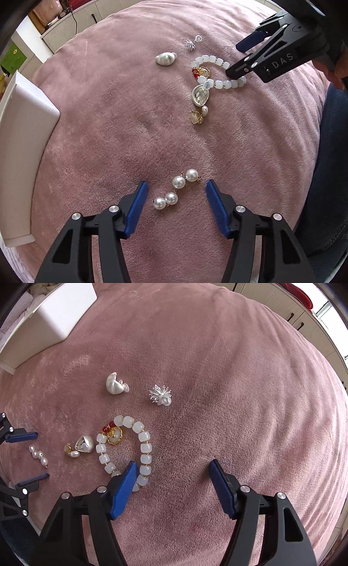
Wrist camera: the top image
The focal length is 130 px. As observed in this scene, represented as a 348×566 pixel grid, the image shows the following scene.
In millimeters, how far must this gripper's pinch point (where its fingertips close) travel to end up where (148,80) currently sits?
120

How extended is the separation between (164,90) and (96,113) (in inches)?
3.24

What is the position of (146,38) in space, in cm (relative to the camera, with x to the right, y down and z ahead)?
(-4.7, -17.9, 15.5)

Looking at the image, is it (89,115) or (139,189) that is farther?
(89,115)

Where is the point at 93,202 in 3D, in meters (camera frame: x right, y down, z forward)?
(-0.084, 0.053, 0.111)

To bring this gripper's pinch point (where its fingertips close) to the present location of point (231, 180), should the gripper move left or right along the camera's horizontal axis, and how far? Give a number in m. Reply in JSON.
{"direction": "right", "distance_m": 0.051}

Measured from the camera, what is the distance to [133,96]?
0.133 m

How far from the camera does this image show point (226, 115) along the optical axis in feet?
0.414

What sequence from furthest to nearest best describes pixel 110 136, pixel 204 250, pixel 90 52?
pixel 90 52 > pixel 110 136 > pixel 204 250

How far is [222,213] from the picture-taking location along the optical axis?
7.6cm

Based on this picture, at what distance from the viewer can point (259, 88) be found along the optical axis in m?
0.128

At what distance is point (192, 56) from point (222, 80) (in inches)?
2.13

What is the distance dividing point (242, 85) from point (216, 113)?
5.7cm

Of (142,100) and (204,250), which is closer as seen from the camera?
(204,250)

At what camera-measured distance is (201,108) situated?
13.1 centimetres

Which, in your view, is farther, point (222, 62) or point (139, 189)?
point (222, 62)

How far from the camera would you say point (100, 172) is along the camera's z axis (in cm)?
11.7

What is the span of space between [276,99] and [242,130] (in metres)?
0.073

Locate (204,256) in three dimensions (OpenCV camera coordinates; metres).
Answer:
(0.028, 0.101, 0.095)

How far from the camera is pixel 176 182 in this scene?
4.53 inches

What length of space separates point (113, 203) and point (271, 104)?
0.671 feet

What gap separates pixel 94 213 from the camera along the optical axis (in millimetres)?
108

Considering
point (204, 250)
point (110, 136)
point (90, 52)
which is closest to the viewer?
point (204, 250)

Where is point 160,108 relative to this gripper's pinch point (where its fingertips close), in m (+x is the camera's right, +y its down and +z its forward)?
(-0.014, -0.077, 0.000)

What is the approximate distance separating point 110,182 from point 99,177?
0.014 meters

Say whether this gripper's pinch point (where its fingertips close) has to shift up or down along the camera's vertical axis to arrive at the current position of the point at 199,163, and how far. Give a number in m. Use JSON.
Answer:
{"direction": "up", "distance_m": 0.023}

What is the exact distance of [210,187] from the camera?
10.2cm
